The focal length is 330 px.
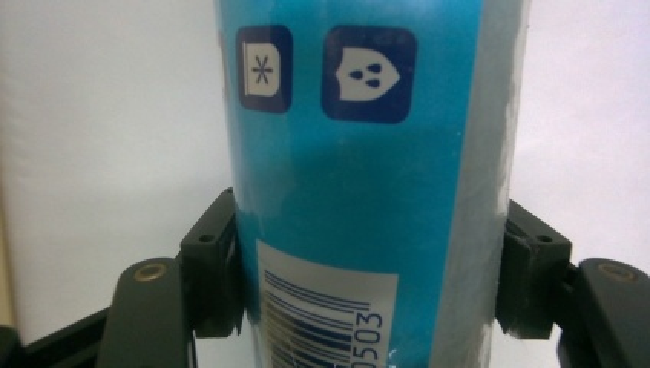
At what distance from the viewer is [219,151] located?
167 millimetres

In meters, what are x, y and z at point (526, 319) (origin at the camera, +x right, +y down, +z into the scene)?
(0.044, 0.030, 0.073)

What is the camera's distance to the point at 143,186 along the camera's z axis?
0.535 feet

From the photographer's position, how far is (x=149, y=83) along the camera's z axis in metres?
0.160

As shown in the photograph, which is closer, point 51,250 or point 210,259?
point 210,259

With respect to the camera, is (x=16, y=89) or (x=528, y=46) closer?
(x=16, y=89)

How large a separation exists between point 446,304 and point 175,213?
14.4cm

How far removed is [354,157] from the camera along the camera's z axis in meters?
0.054

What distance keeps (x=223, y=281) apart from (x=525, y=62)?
0.201 meters

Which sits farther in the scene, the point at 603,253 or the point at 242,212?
the point at 603,253

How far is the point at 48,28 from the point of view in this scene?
0.151 metres

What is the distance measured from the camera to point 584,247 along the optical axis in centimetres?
20.5

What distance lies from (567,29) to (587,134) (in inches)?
2.45

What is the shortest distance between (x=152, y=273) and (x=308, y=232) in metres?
0.033

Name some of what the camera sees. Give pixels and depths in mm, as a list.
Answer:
- blue roll (361, 200): 55 mm

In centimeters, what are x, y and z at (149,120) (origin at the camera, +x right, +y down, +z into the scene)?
(-8.5, -3.1, 16.1)

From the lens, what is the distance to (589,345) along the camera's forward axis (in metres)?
0.061

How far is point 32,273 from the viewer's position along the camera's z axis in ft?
0.520
